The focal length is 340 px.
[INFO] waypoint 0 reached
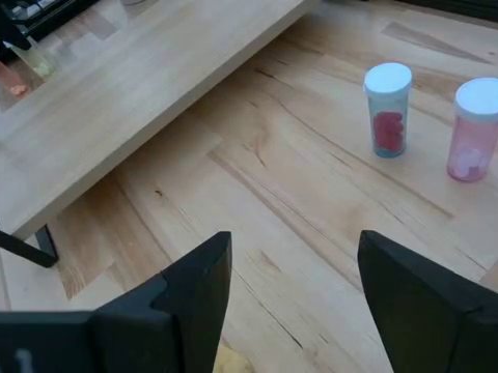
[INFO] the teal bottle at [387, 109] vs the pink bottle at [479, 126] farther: teal bottle
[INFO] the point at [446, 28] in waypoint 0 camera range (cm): 28.9
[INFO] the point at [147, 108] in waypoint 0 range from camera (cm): 29.2
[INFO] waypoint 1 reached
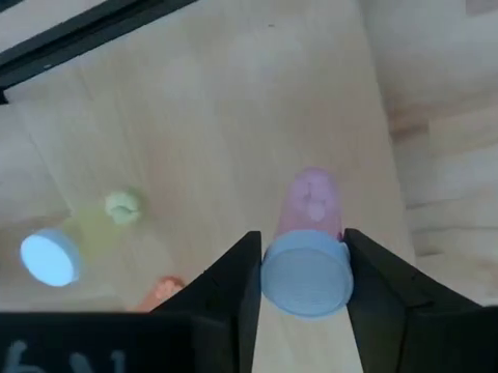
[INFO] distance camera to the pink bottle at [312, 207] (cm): 11.8
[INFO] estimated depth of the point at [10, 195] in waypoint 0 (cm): 28.8
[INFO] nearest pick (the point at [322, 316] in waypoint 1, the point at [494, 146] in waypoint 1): point at [322, 316] in waypoint 1
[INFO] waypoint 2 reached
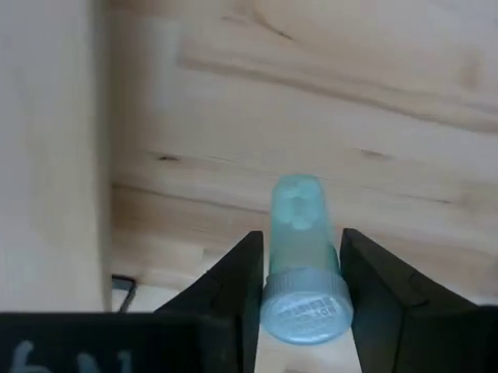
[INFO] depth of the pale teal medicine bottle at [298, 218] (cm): 10.5
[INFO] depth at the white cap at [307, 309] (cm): 8.2
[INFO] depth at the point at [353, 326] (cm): 8.6
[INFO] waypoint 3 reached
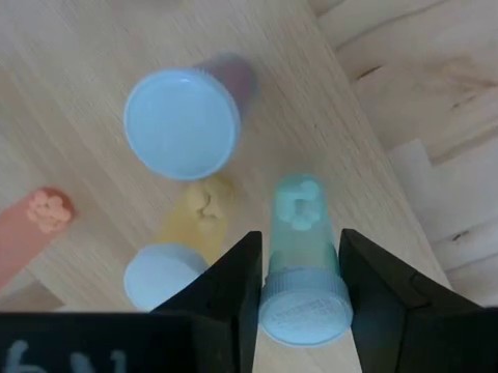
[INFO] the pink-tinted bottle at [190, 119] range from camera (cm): 7.6
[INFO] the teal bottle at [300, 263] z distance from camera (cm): 9.0
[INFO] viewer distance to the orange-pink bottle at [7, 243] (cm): 13.8
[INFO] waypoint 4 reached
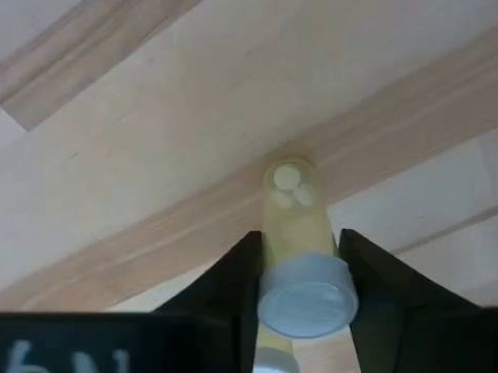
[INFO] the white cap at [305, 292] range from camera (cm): 7.9
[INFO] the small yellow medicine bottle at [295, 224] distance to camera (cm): 9.9
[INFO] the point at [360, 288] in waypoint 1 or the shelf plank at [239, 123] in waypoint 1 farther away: shelf plank at [239, 123] in waypoint 1
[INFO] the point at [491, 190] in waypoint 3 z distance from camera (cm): 18.4
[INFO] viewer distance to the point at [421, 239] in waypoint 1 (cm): 20.9
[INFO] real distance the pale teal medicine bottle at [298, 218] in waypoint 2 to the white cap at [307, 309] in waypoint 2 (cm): 3.1
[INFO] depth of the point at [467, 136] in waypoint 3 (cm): 17.2
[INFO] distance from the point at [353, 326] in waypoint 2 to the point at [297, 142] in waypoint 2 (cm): 11.9
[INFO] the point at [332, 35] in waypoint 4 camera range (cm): 10.4
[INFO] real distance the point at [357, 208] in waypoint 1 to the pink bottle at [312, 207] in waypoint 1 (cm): 5.6
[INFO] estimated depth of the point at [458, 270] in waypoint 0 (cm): 18.2
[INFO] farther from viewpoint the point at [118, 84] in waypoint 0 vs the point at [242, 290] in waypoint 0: point at [118, 84] in waypoint 0
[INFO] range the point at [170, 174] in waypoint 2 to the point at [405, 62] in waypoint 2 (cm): 14.2
